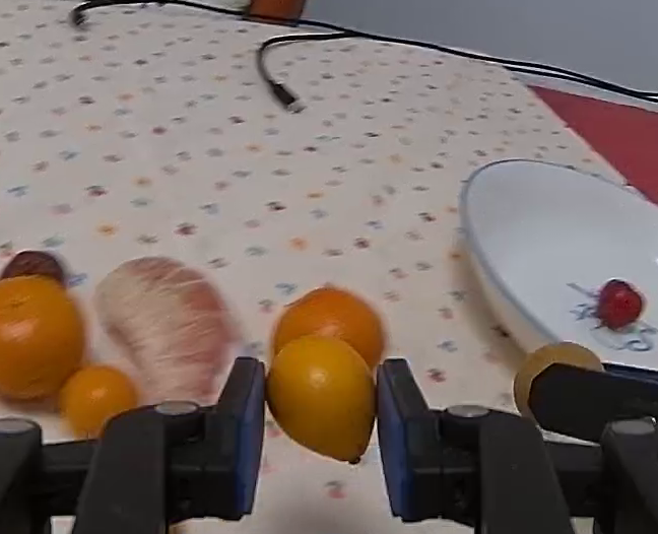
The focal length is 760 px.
the surface at (268, 522) distance from viewpoint: 22.4 cm
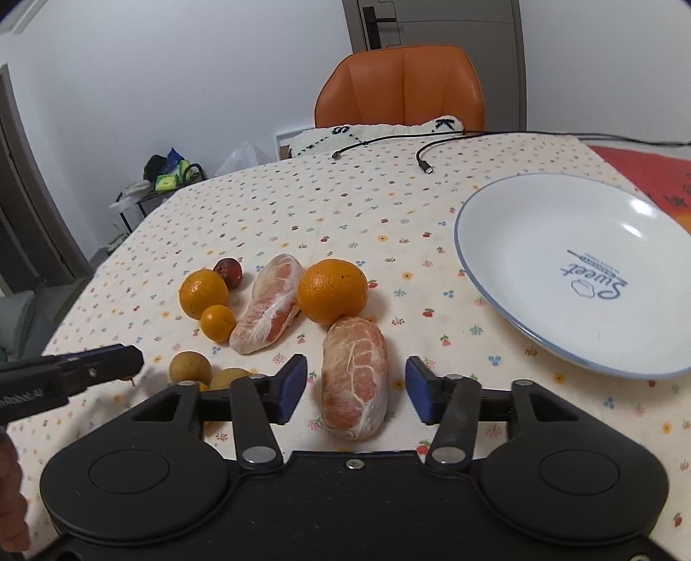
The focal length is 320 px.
the surface at (449, 106) distance from viewpoint: 69.6 cm
